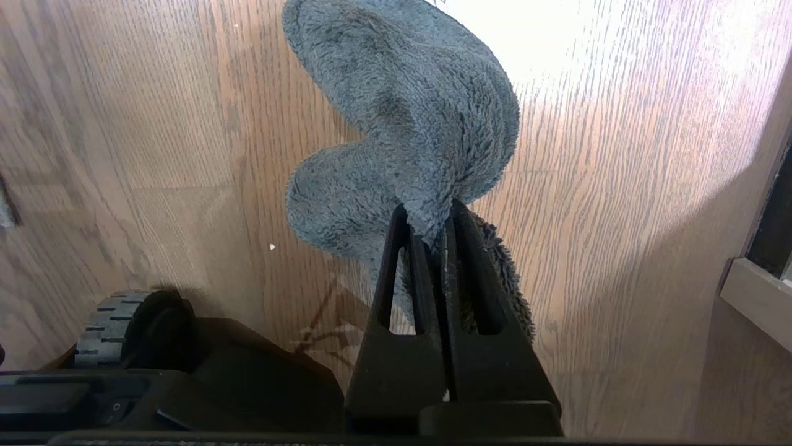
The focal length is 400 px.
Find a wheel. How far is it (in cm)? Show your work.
Location: (125, 313)
Edges: (103, 300), (139, 346)
Span in pixels = √((139 - 103)² + (346 - 300)²) = 58 px
Physical span ≈ 6.8 cm
Depth = focal length × physical span / span in pixels = 400 × 6.8 / 58 = 46.9 cm
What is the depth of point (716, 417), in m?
0.63
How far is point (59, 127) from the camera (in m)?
0.44
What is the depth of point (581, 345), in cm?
56.9
